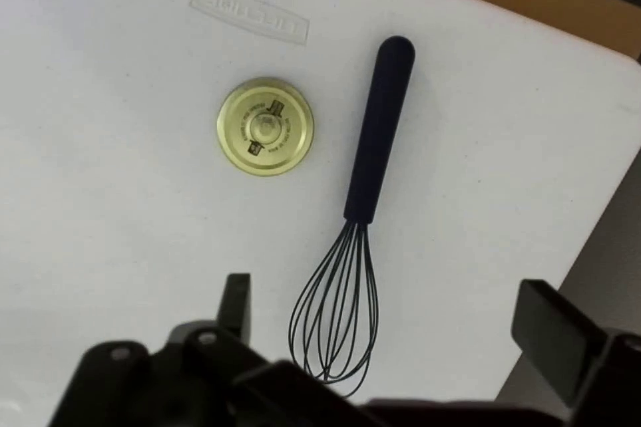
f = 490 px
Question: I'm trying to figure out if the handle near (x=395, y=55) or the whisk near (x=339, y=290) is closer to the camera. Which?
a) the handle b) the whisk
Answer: a) the handle

